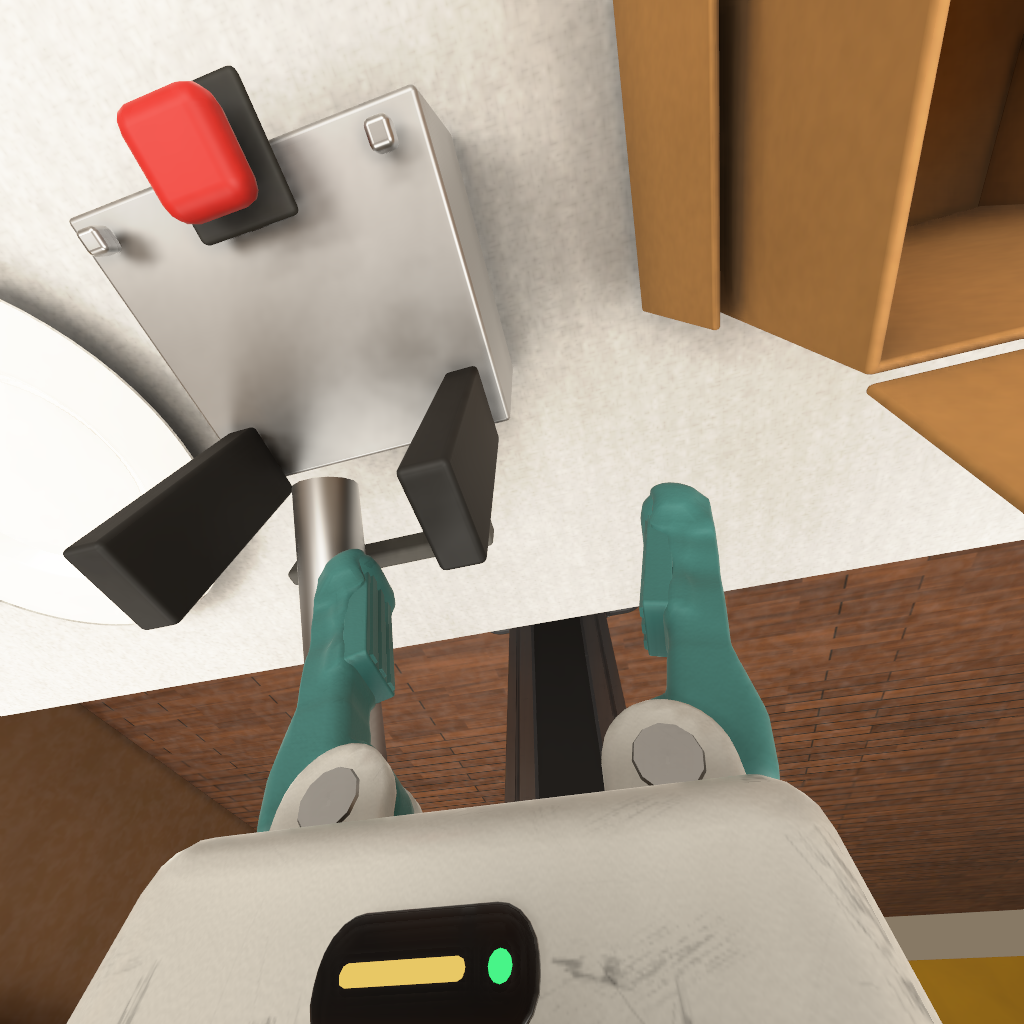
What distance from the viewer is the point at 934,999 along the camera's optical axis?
3.512 m

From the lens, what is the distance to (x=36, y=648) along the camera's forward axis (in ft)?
1.315

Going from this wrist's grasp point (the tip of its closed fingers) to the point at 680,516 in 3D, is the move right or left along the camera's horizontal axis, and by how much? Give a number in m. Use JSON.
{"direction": "right", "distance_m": 0.039}

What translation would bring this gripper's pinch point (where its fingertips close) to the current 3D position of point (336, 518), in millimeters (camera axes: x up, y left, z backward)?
(8, 57, -19)

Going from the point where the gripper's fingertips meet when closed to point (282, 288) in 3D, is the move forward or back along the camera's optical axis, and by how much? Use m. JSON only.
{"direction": "forward", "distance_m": 0.036}

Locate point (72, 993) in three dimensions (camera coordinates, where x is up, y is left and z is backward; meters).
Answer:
(-1.752, 1.599, -1.562)

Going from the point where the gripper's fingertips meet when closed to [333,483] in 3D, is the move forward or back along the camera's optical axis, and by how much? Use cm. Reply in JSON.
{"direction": "forward", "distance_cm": 2.1}

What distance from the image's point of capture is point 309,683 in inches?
3.46

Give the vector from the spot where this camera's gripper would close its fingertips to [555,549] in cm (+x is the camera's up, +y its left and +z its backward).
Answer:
(-1.8, -3.4, -20.3)

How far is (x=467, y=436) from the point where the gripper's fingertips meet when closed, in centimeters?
3.5

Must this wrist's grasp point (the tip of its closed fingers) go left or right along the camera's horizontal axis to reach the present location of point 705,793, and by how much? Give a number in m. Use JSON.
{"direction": "right", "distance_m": 0.019}

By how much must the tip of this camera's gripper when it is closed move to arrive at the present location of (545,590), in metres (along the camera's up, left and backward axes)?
(-0.054, -0.028, -0.227)

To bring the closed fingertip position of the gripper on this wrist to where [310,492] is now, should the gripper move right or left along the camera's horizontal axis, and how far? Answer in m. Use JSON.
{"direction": "left", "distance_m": 0.066}

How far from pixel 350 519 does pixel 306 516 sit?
0.044 feet

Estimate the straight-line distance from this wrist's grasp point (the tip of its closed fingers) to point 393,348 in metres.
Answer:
0.100

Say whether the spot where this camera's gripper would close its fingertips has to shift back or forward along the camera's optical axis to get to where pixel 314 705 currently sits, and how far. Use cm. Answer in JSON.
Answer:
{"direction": "back", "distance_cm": 4.0}

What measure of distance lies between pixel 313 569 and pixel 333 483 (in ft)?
0.095

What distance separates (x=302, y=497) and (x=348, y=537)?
0.020 metres

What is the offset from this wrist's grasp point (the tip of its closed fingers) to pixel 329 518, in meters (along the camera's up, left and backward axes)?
(0.008, 0.059, -0.018)

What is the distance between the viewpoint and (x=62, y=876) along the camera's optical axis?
5.256ft
